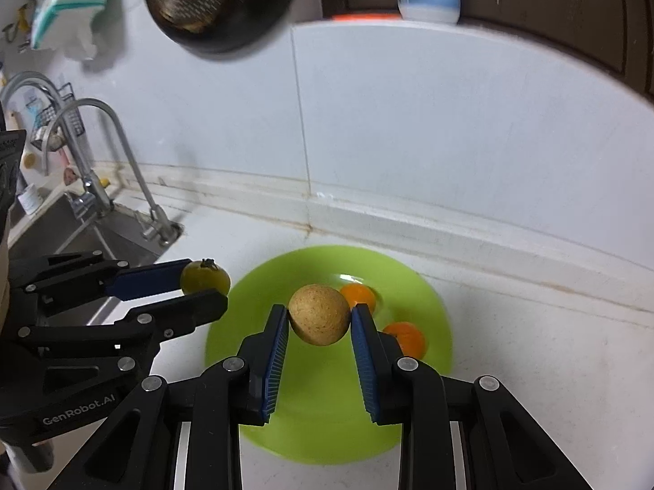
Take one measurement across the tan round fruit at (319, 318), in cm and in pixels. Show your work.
Real size ≈ 2.6 cm
Endpoints: (319, 284), (319, 345)
Size in the image = 345 − 284 = 61 px
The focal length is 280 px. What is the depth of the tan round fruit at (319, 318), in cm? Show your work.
Depth = focal length × real size / size in the image = 280 × 2.6 / 61 = 11.9 cm
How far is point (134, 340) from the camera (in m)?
0.087
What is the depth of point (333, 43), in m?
0.209
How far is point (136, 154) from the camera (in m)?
0.458
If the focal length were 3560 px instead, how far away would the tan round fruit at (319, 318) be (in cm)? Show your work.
Depth = focal length × real size / size in the image = 3560 × 2.6 / 61 = 151.7 cm
